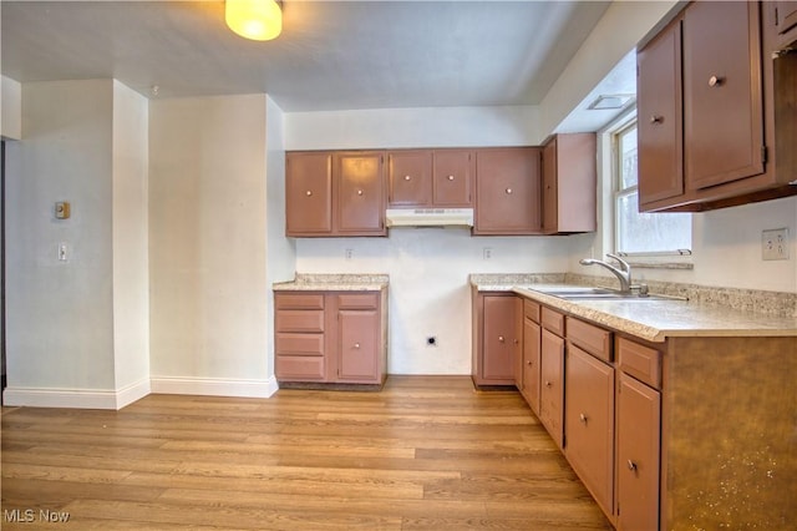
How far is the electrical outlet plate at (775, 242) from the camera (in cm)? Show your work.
Edge pixels: (775, 228), (775, 260)
Physical size ≈ 12.2 cm
Size in the image = 260 − 228 = 32 px
Focal length ≈ 370 px
Distance = focal length × physical size / size in the image = 370 × 12.2 / 32 = 141.1 cm
